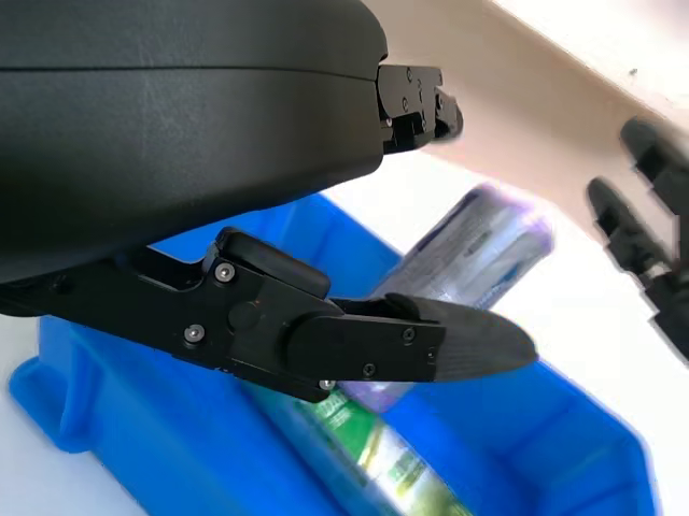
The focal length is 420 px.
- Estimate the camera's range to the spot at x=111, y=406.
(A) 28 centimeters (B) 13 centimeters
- (B)
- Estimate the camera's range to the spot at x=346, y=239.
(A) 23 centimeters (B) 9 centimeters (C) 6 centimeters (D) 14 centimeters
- (A)
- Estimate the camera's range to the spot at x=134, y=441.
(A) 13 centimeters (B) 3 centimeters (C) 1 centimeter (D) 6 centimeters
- (A)
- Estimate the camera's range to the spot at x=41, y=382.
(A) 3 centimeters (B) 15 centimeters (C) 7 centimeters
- (B)
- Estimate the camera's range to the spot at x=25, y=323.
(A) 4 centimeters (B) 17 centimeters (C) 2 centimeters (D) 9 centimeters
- (B)
